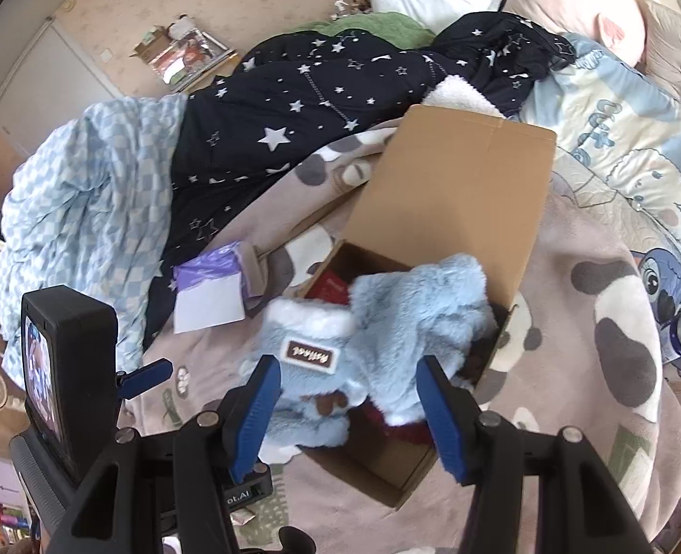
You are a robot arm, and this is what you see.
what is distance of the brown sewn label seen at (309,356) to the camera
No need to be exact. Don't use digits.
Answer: two hundred sixty-five millimetres
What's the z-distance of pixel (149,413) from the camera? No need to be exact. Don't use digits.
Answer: four hundred forty-two millimetres
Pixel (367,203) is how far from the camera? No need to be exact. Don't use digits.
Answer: three hundred seventy-nine millimetres
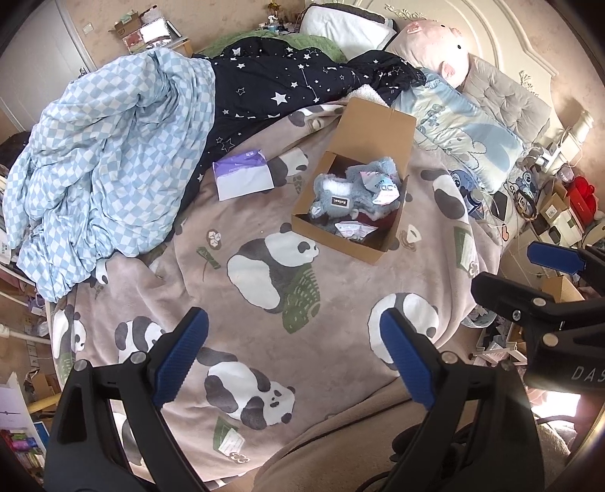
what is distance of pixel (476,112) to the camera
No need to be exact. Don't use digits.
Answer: five hundred thirty-seven millimetres
